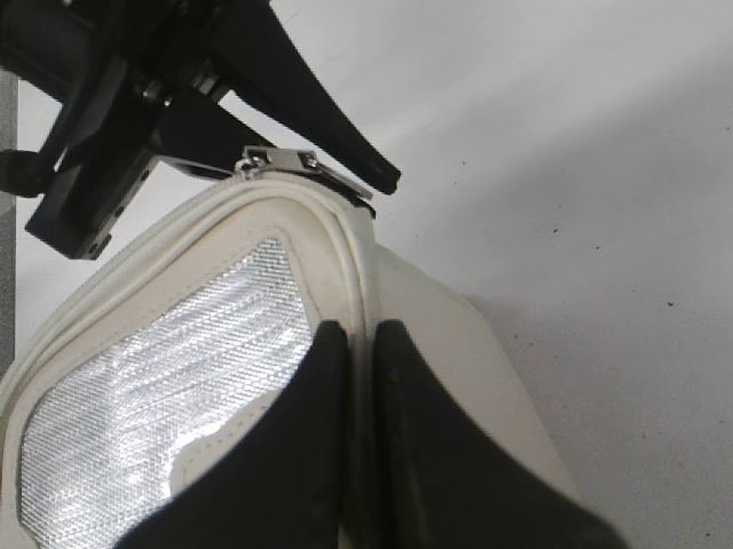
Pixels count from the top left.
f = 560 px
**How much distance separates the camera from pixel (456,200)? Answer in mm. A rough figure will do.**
About 275 mm.

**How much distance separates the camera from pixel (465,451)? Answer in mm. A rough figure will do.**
About 74 mm.

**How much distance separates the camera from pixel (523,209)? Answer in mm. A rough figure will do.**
About 257 mm.

